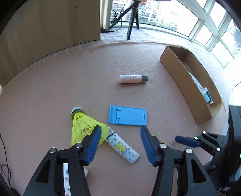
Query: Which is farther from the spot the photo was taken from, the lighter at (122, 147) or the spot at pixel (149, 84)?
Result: spot at pixel (149, 84)
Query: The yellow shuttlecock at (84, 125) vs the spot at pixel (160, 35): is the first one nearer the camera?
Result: Yes
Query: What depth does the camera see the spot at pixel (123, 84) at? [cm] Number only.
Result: 21.5
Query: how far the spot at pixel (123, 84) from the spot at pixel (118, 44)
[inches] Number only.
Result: 7.2
